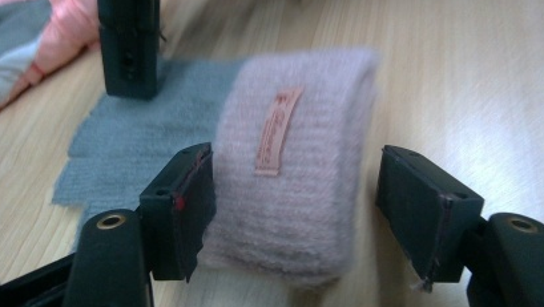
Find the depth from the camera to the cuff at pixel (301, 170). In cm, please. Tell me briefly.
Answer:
Its depth is about 10.4 cm.
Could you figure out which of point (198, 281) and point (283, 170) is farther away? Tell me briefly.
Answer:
Point (198, 281) is the more distant one.
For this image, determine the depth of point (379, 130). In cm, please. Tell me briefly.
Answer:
Approximately 12.0 cm.
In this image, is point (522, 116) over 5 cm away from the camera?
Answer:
Yep
